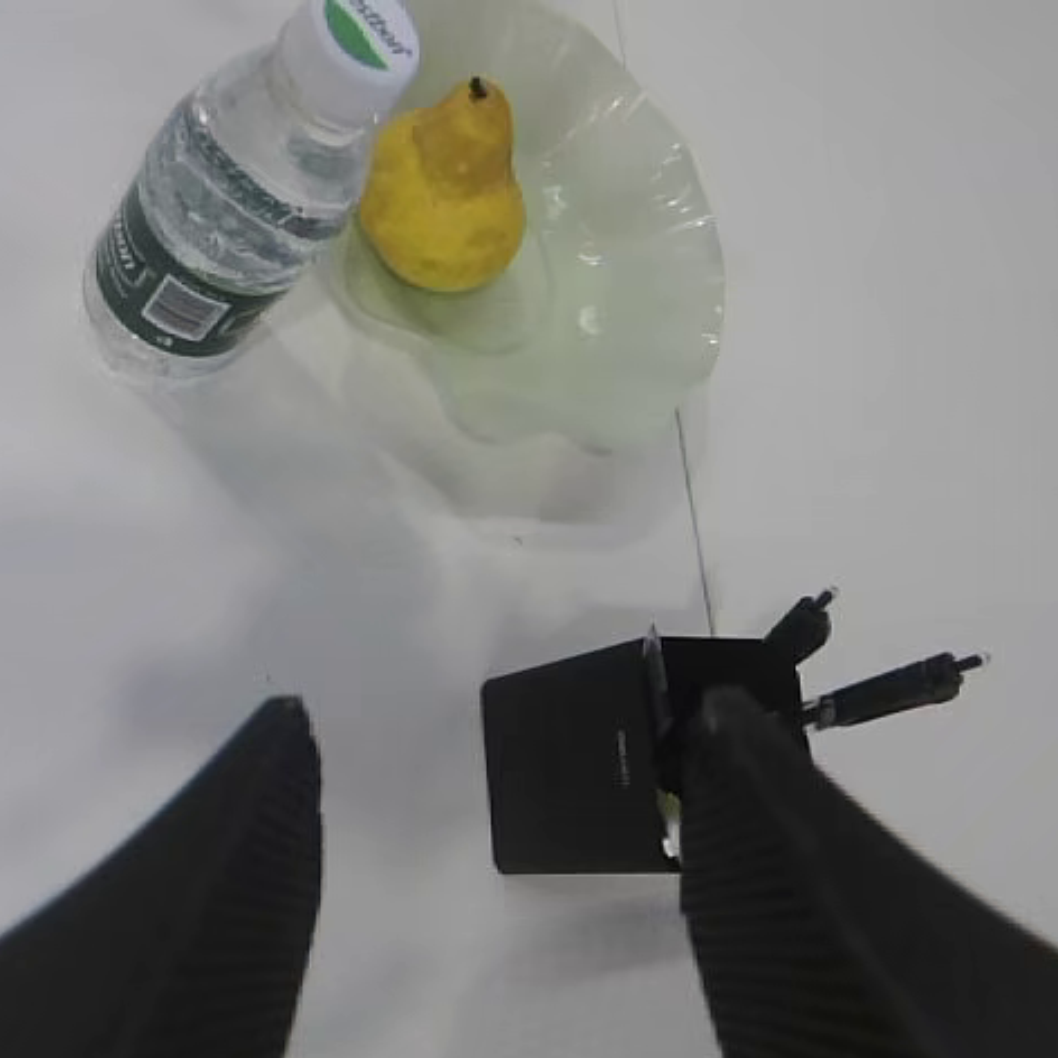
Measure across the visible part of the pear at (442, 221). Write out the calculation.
Real size: about 7.2 cm
Opposite edges: (427, 108), (452, 290)
Size in the image = sqrt((452 - 427)^2 + (290 - 108)^2) = 184 px
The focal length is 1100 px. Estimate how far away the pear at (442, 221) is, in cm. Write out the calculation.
Depth = focal length * real size / size in the image = 1100 * 7.2 / 184 = 43.0 cm
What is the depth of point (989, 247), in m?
0.78
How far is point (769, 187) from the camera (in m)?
0.66
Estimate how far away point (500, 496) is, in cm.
48.5
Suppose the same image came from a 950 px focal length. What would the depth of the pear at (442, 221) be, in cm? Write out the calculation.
Depth = focal length * real size / size in the image = 950 * 7.2 / 184 = 37.2 cm
